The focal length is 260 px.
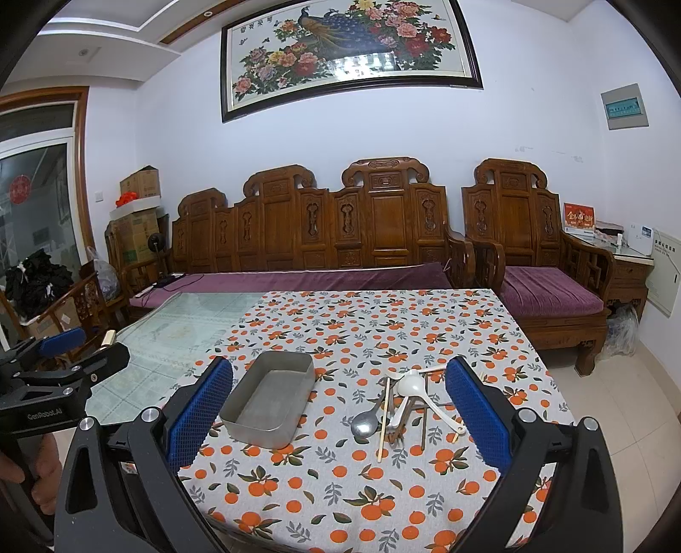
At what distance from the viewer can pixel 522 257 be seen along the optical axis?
1295 millimetres

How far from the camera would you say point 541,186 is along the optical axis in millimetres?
1182

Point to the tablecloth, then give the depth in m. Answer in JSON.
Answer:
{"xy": [341, 489], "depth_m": 0.283}

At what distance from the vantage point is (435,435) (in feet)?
1.153

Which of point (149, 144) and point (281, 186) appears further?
point (149, 144)

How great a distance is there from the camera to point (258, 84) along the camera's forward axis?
54.38 inches

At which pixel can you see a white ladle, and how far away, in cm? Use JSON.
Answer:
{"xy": [411, 383], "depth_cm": 45.2}

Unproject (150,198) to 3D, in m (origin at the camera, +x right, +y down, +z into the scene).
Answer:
(-1.592, -0.753, 1.707)

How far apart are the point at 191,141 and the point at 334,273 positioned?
1636 mm

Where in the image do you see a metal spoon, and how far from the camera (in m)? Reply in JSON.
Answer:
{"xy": [365, 423], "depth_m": 0.398}

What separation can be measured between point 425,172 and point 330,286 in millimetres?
869

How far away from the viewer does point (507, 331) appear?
580 mm

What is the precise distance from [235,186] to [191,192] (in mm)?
465

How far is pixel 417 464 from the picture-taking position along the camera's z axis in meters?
0.307

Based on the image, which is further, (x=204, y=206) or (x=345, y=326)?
(x=204, y=206)

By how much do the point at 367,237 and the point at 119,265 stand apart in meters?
1.896

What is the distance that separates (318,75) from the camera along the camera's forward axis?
1.296 m

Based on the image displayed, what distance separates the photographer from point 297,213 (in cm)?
160.9

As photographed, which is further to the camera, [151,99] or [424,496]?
[151,99]

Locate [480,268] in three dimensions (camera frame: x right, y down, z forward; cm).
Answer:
(63.5, -8.6, 105.6)
